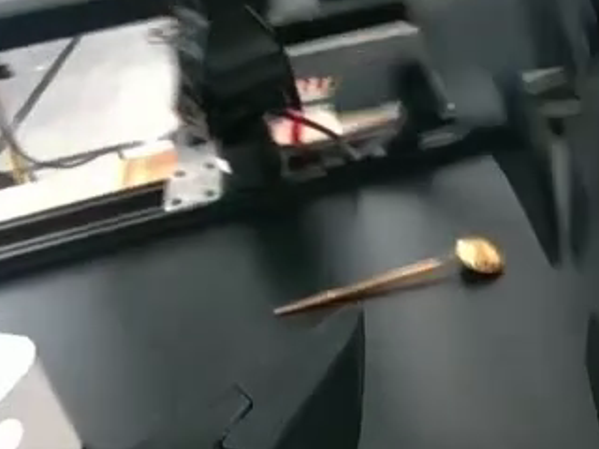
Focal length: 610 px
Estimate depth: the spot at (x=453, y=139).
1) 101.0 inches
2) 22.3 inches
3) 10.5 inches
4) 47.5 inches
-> 2) 22.3 inches
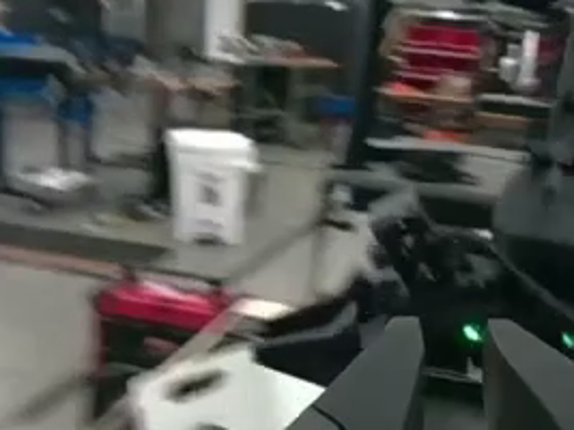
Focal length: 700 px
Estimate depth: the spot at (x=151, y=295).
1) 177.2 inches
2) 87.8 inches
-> 2) 87.8 inches
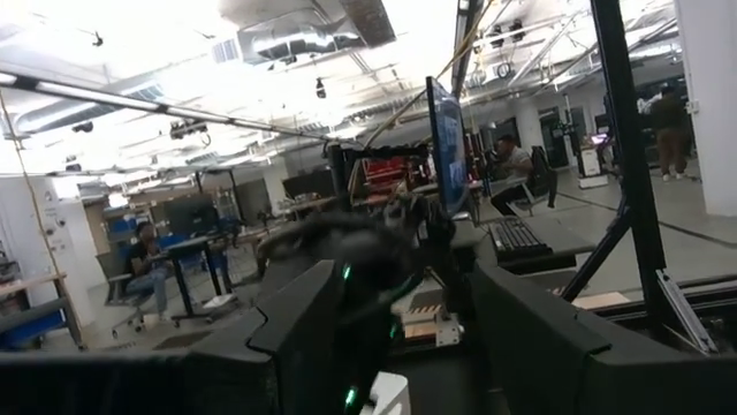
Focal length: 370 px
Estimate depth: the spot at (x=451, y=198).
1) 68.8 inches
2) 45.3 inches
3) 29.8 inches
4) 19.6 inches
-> 2) 45.3 inches
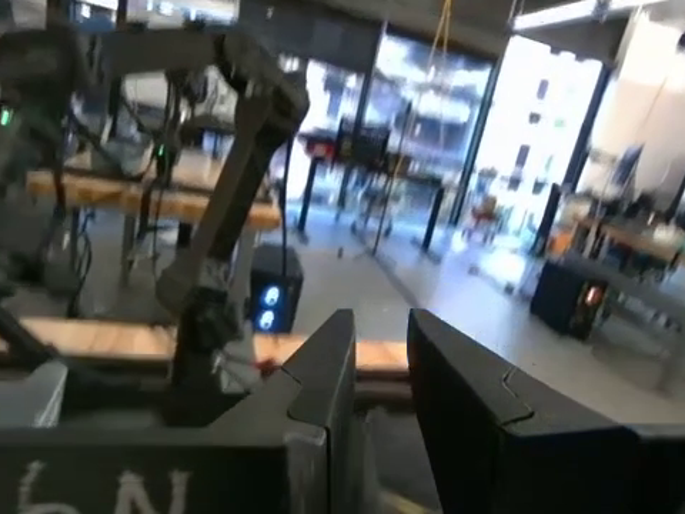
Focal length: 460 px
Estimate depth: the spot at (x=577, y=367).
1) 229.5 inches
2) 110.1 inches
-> 2) 110.1 inches
